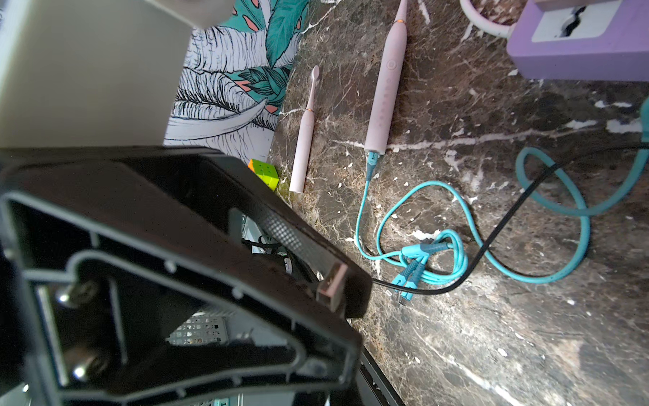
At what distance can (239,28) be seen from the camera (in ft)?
1.688

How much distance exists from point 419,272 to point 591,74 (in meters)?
0.162

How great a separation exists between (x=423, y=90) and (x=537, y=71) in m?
0.100

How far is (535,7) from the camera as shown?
0.153 m

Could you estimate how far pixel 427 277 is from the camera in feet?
0.682

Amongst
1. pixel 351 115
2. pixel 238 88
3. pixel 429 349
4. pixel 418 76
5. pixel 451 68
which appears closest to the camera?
pixel 429 349

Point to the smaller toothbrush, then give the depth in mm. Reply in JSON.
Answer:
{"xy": [303, 140], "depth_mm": 407}

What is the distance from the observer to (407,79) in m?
0.270

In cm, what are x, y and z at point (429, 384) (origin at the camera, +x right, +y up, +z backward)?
(8.9, -14.3, -19.7)

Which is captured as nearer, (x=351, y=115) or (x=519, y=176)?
(x=519, y=176)

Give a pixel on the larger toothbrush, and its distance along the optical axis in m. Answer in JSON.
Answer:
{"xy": [388, 76], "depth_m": 0.267}

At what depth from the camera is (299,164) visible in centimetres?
40.8

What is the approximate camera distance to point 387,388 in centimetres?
22.9

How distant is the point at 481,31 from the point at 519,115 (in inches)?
3.32

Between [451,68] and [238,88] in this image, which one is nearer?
[451,68]

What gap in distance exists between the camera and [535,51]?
0.494 feet

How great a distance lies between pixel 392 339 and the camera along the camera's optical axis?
0.234 meters

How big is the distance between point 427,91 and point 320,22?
32.3cm

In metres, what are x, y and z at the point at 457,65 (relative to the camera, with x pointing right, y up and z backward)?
(0.121, 0.116, -0.224)
